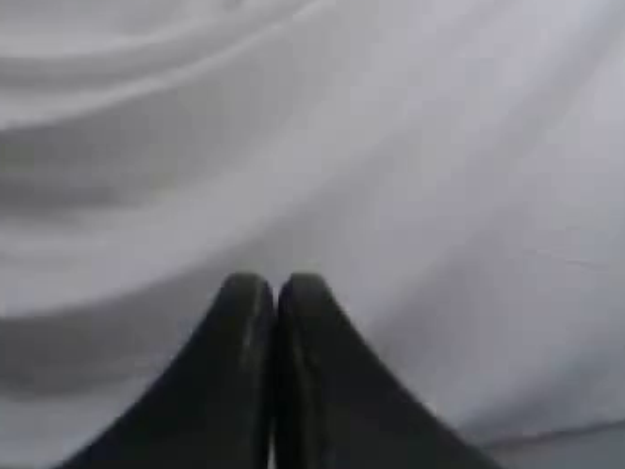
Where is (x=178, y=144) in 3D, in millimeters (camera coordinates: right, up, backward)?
(-153, 102, -1002)

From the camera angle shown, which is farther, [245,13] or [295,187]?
[295,187]

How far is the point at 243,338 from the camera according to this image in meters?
0.10

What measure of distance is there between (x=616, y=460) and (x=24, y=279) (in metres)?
0.72

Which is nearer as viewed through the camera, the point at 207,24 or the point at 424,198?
the point at 207,24

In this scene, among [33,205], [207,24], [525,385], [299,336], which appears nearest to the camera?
[299,336]

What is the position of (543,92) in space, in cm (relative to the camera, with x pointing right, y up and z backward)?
(26.9, 16.6, -104.1)

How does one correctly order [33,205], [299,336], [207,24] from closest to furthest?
[299,336]
[207,24]
[33,205]

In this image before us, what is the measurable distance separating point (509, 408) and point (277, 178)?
408 mm

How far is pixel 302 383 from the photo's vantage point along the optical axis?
8.9 cm

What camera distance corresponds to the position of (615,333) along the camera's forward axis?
107.1 centimetres

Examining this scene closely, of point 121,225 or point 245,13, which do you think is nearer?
point 245,13

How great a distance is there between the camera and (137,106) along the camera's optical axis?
975 mm

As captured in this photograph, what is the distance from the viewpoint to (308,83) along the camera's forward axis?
3.275 ft

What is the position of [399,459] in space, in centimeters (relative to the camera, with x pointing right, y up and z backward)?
(0.7, -1.8, -7.4)

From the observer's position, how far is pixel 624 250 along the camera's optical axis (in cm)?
105.2

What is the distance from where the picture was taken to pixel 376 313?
1.08 metres

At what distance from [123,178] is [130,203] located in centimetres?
3.2

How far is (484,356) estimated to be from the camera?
1139 millimetres

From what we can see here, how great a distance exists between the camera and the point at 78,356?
42.23 inches

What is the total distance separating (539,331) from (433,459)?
106.9 cm

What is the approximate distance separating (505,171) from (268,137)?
0.29 metres

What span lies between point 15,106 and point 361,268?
443 mm
